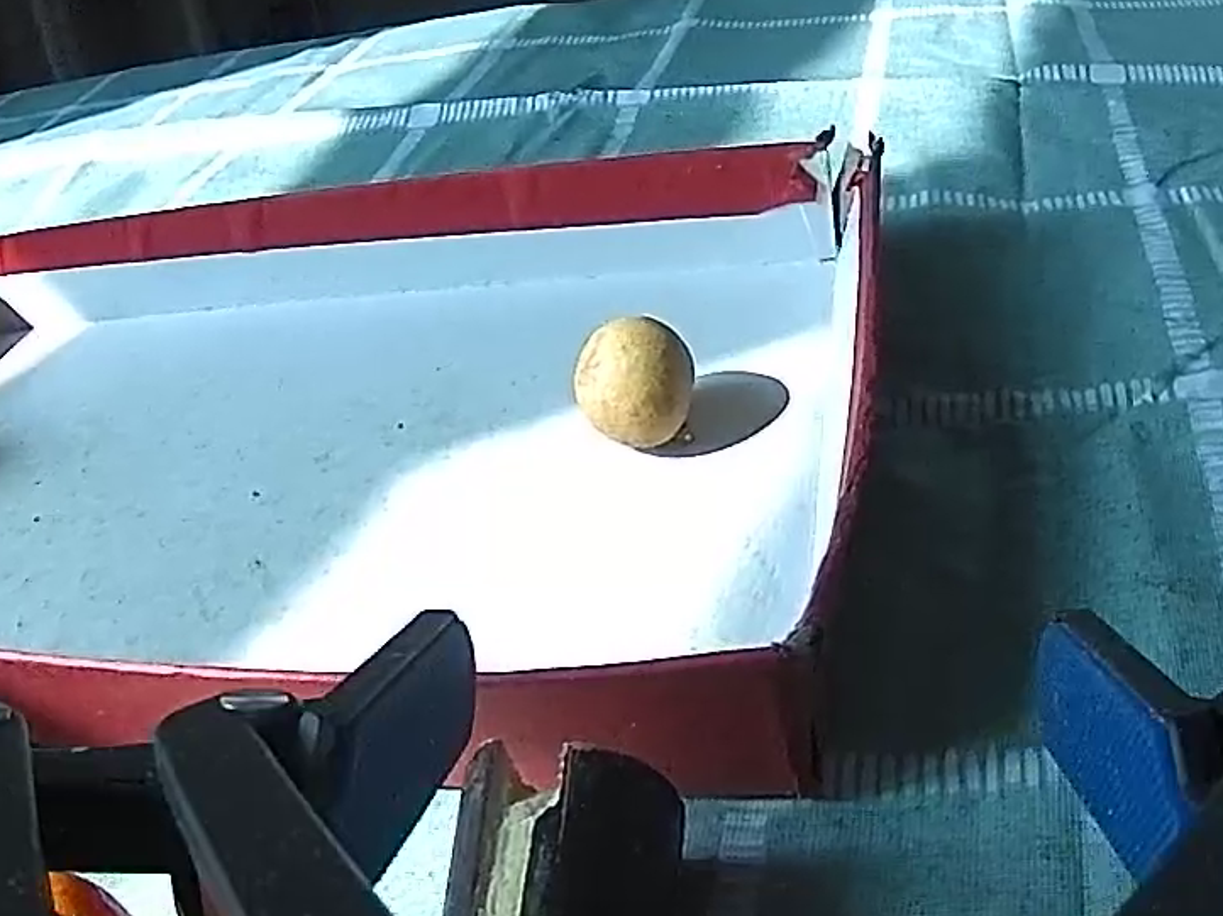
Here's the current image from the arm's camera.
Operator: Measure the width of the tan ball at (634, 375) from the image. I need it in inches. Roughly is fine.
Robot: 1 in
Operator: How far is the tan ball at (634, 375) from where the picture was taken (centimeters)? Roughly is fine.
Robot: 28 cm
